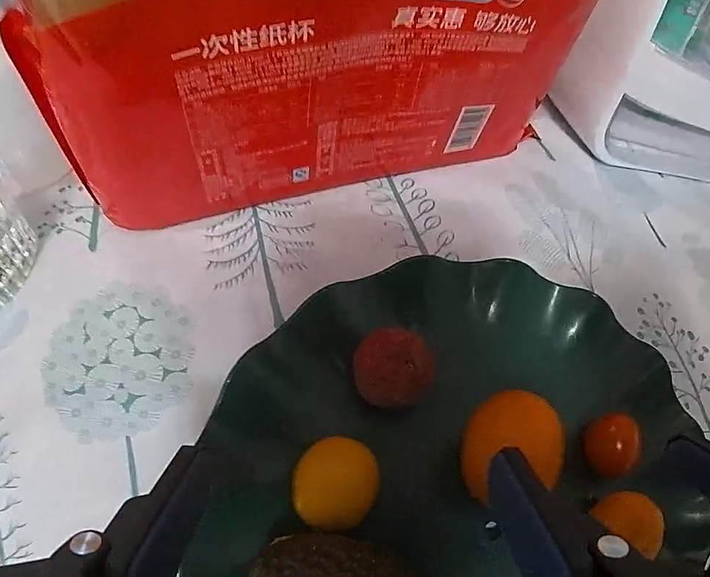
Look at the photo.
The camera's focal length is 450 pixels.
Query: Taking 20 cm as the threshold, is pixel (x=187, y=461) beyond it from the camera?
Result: No.
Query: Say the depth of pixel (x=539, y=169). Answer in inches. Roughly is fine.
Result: Close to 12 in.
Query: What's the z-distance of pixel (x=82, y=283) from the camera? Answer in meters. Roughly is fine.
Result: Looks like 0.22 m.
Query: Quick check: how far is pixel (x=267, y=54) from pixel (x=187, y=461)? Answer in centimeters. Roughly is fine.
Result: They're about 15 cm apart.
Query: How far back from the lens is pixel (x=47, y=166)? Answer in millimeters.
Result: 247 mm or so.
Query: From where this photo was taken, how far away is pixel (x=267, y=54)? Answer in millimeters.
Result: 158 mm.
